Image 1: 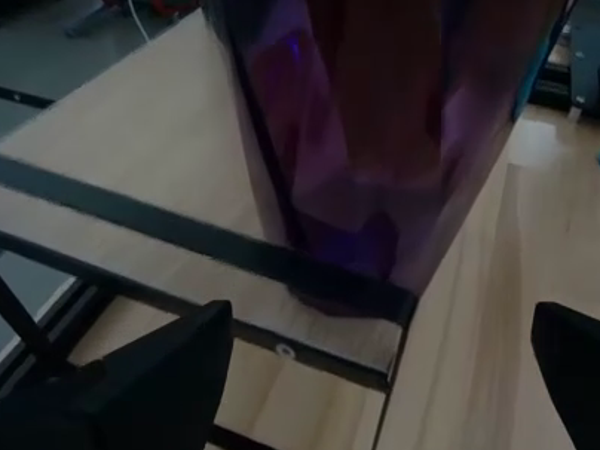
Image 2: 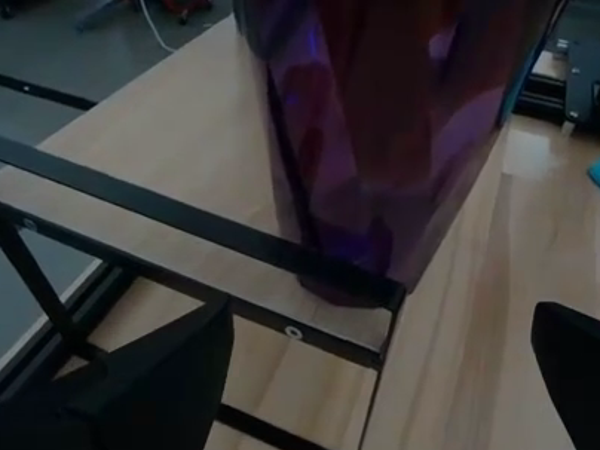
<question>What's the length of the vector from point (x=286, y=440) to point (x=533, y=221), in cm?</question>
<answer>Approximately 28.9 cm.</answer>
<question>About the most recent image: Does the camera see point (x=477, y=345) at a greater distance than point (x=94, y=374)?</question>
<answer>Yes.</answer>
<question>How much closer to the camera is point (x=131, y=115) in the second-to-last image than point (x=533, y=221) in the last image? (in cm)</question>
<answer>17.2 cm.</answer>
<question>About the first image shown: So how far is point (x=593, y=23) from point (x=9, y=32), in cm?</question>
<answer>Approximately 271.5 cm.</answer>
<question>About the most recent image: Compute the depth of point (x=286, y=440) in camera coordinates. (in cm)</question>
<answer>Approximately 28.6 cm.</answer>
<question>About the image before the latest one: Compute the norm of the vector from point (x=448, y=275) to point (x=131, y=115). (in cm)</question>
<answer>Approximately 23.5 cm.</answer>
